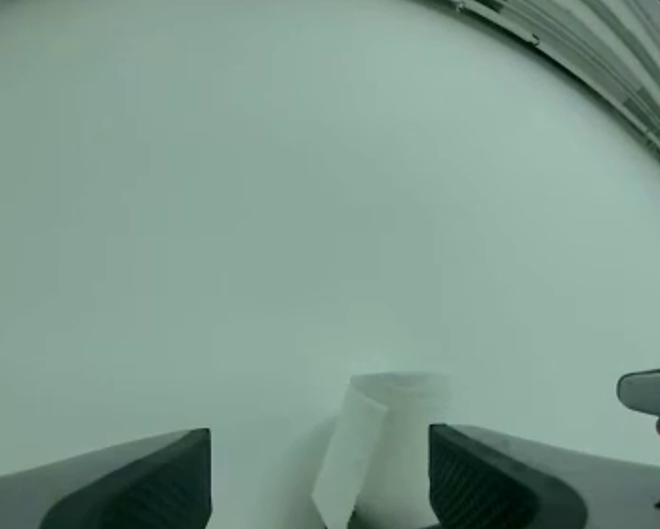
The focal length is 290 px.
From the lens, the spot at 512,246 is about 37.2 centimeters away.
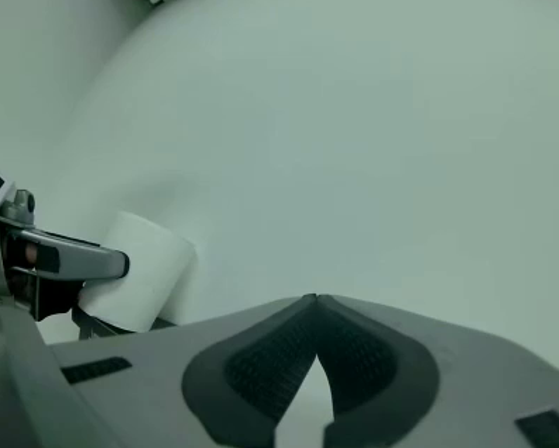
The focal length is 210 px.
From the lens, the spot at 138,301 is about 18.8 centimeters away.
